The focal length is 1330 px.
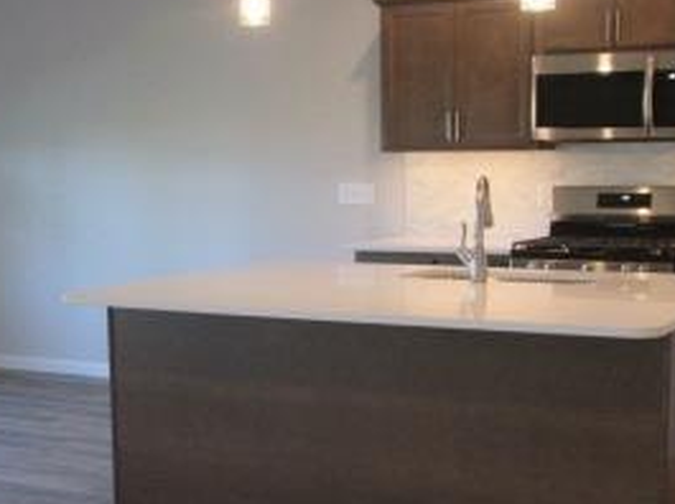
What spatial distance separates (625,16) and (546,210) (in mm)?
1063

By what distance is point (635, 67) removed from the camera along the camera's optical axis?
6082mm

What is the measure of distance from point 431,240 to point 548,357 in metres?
3.04

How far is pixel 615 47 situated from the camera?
6.16 metres

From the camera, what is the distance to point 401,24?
21.8 feet

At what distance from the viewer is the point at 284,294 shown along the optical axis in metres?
4.14

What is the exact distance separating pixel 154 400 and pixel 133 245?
353 centimetres

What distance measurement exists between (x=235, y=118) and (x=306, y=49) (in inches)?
22.7

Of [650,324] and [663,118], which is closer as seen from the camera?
[650,324]

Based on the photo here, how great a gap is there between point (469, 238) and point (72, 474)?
2.31 metres

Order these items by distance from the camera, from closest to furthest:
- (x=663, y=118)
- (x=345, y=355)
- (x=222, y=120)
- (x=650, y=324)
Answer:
(x=650, y=324) < (x=345, y=355) < (x=663, y=118) < (x=222, y=120)

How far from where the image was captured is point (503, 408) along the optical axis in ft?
12.6

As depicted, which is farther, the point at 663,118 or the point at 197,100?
the point at 197,100

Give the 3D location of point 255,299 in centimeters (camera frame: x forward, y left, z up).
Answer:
(403, 25, -14)

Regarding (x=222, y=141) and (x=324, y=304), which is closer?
(x=324, y=304)

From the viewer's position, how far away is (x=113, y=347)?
4419 mm

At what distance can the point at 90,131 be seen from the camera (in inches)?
310

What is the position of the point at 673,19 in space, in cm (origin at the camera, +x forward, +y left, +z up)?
(605, -150, 104)

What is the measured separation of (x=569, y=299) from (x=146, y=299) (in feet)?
4.20

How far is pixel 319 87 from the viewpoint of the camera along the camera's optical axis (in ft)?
23.6

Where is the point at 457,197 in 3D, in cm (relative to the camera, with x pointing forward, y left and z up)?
(691, -61, 28)

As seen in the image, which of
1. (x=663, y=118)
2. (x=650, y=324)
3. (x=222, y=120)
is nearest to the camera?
(x=650, y=324)

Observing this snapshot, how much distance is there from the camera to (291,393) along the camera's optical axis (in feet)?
13.6
